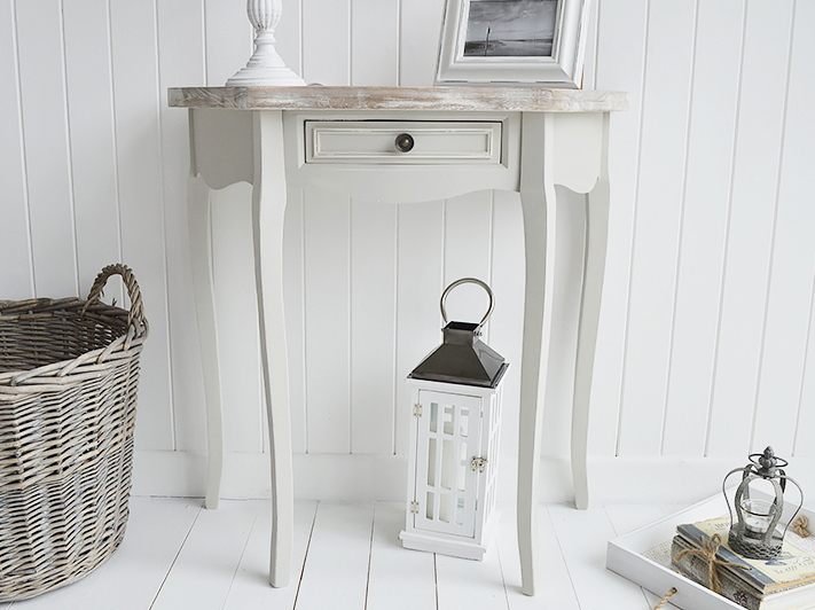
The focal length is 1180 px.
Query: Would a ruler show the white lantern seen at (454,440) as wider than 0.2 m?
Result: Nope
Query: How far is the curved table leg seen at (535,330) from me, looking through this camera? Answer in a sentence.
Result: The distance between the lens and the curved table leg seen at (535,330) is 1.78 m.
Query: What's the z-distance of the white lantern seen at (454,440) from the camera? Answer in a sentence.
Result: From the viewpoint of this photo, the white lantern seen at (454,440) is 1.94 m away.
